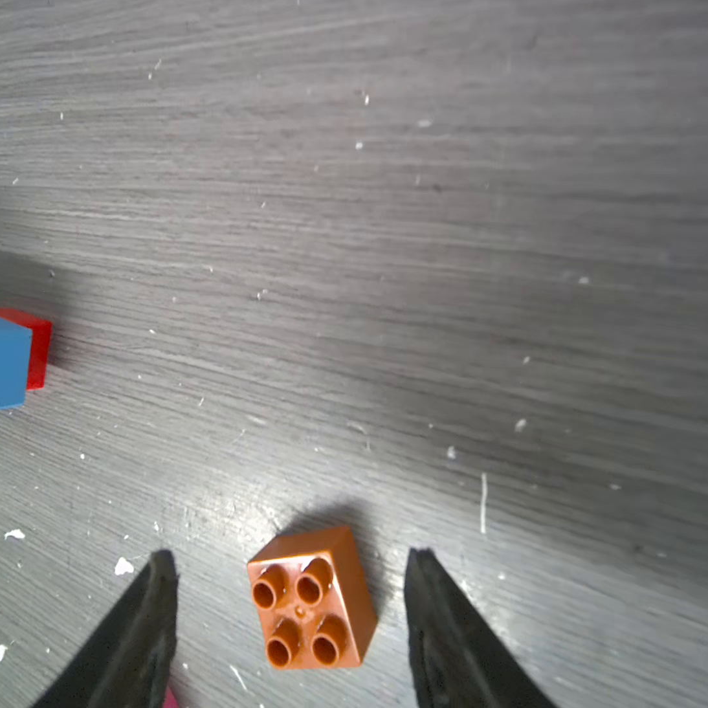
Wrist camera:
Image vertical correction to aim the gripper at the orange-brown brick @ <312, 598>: down
